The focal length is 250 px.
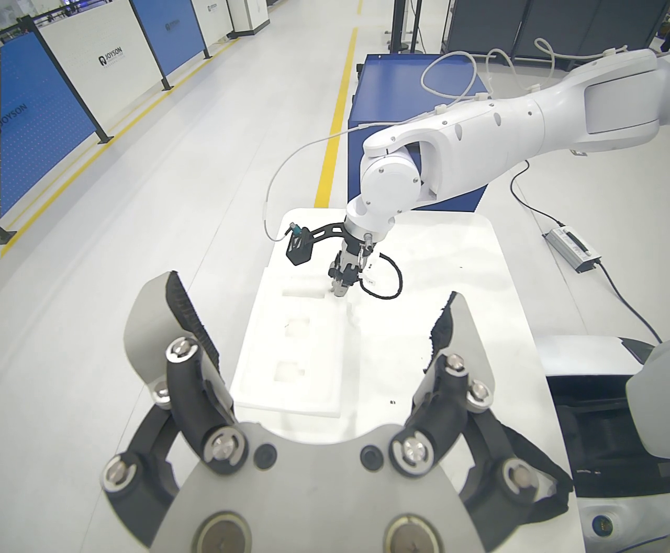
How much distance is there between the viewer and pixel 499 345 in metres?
0.49

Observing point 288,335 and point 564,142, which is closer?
point 564,142

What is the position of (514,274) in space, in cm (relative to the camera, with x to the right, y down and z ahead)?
(102.2, -3.8, 128.1)

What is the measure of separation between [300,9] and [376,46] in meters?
4.42

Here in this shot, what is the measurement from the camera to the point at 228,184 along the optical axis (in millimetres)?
1935

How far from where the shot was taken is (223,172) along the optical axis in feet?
6.67

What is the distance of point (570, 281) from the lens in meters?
1.22

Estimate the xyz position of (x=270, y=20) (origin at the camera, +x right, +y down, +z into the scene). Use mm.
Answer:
(-1198, -6276, 5622)

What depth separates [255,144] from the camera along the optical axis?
225.2 cm

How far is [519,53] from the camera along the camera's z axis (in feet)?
8.88

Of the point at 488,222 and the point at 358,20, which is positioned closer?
the point at 488,222

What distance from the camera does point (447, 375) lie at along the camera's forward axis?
8.0cm

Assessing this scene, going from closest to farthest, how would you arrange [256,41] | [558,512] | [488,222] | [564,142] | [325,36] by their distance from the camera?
[564,142] → [558,512] → [488,222] → [325,36] → [256,41]

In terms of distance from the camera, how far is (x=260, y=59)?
378.8 centimetres

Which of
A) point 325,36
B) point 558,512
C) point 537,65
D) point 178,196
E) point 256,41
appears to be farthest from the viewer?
point 256,41

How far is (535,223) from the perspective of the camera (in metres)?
1.47

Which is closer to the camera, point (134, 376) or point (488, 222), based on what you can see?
point (488, 222)

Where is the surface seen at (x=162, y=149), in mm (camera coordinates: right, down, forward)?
(-1549, -1291, 2372)

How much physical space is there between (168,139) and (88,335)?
7.146 ft

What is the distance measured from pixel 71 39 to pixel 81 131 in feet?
2.94

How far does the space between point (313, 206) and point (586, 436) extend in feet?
5.38

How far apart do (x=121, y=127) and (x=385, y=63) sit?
340.1cm

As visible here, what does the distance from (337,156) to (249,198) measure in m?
0.81
